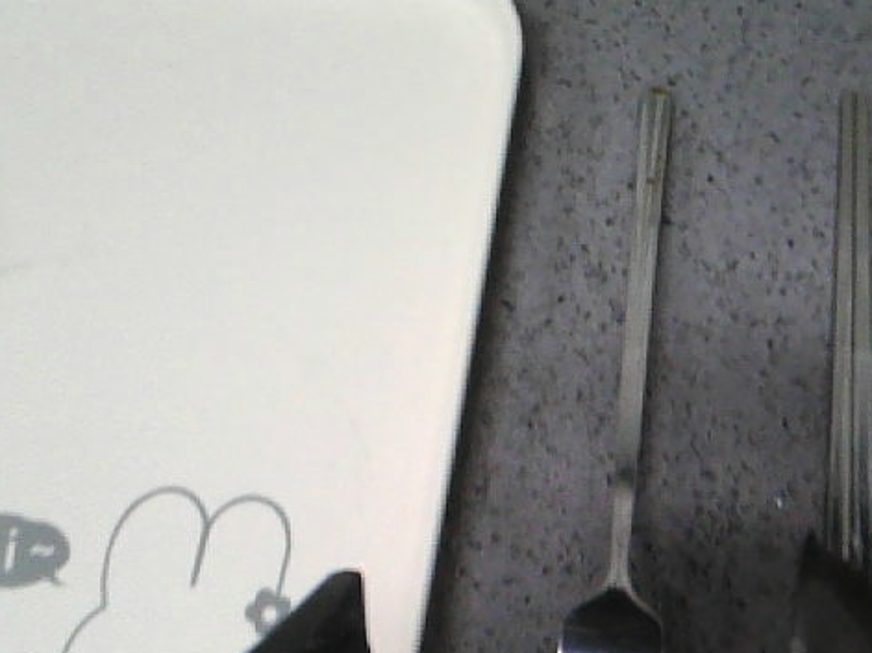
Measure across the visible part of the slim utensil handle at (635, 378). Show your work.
Real size ~ 13.8 cm
Edge pixels: (621, 585), (656, 90)
Size in pixels = sqrt((656 - 621)**2 + (585 - 90)**2) = 496 px
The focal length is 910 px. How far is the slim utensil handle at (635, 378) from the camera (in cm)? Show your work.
Distance = focal length * real size / size in pixels = 910 * 13.8 / 496 = 25.3 cm
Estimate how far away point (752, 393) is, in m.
0.237
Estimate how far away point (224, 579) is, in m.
0.231
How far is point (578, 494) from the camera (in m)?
0.232
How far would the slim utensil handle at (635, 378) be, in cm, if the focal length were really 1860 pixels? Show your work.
Distance = focal length * real size / size in pixels = 1860 * 13.8 / 496 = 51.8 cm
